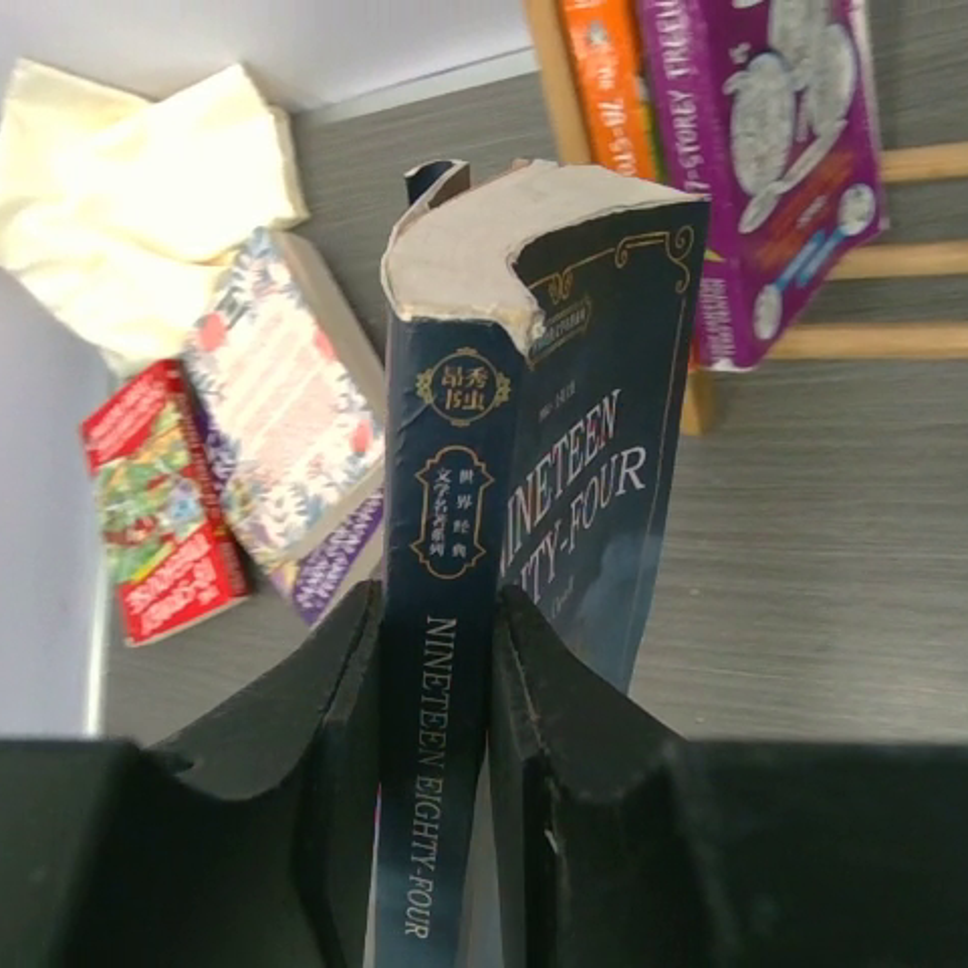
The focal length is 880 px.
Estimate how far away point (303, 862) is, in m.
0.07
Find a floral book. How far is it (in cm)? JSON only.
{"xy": [281, 357], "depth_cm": 60.2}
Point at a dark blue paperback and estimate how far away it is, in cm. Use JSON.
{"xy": [541, 263], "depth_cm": 13.4}
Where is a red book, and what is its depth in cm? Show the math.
Position in the image: (174, 563)
Opposite edges: (122, 387), (190, 624)
Span in pixels = sqrt((190 - 122)^2 + (624 - 387)^2) = 247 px
Real span ≈ 19.9 cm
Distance = focal length * real span / span in pixels = 880 * 19.9 / 247 = 70.9 cm
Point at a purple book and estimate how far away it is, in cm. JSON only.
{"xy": [761, 61], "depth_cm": 31.8}
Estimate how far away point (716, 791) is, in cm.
3.7
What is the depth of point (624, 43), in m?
0.30
